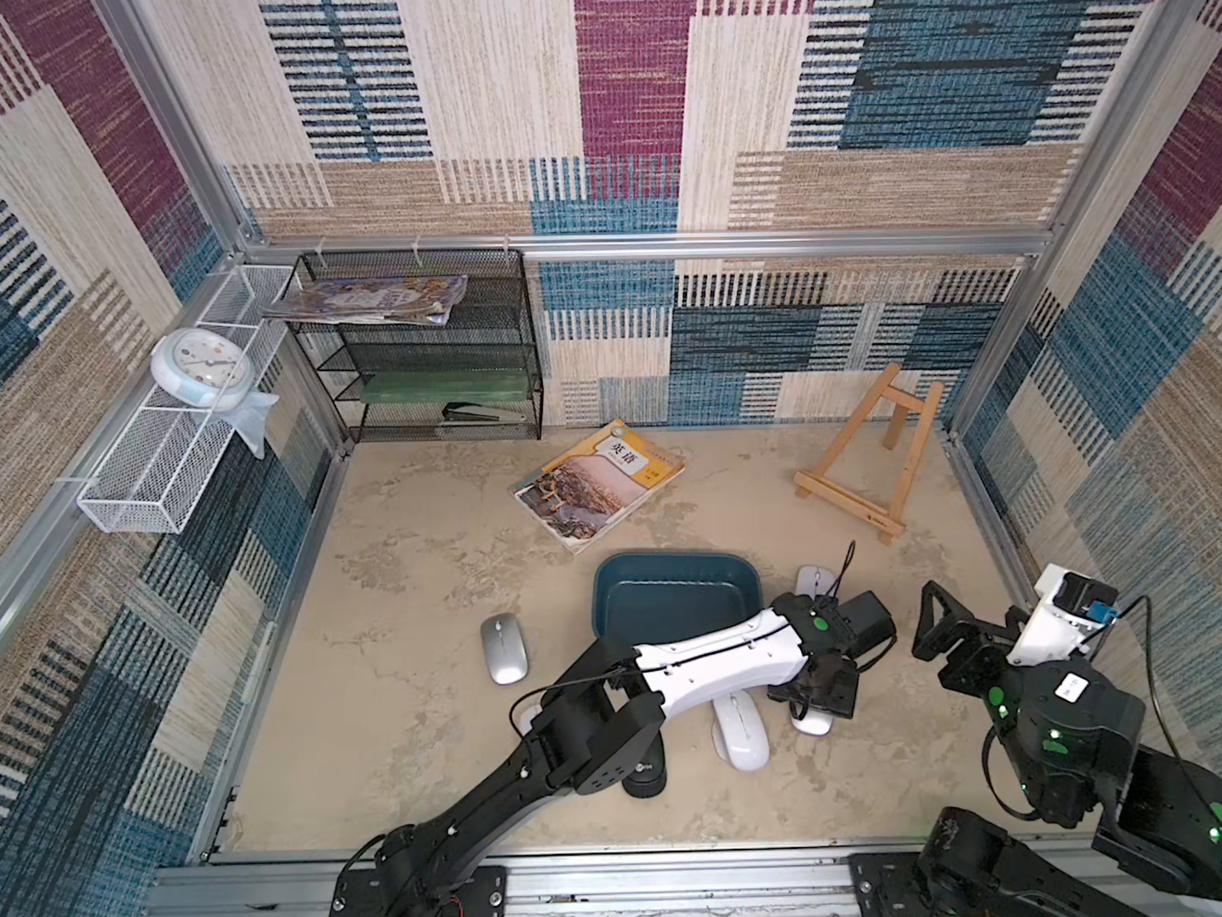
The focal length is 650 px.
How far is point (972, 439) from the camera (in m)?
1.222
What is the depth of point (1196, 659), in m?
0.754
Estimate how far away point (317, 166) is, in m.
0.865
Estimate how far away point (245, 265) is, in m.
0.932
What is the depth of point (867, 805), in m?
0.815
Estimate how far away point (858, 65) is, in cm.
78.9
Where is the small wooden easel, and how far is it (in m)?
(834, 495), 1.065 m
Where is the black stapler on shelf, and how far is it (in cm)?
(454, 410), 111.5 cm
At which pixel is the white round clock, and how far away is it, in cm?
(211, 369), 76.6 cm
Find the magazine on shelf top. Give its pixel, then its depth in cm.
(423, 298), 88.7 cm
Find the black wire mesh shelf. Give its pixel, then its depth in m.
(473, 375), 1.138 m
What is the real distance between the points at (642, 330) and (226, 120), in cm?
63.8
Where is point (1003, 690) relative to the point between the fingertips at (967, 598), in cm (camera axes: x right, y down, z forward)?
-2.5, 5.9, -10.6
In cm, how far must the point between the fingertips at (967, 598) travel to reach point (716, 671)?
26.8
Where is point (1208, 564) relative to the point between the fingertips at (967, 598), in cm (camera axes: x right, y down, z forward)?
32.1, -2.5, 8.7
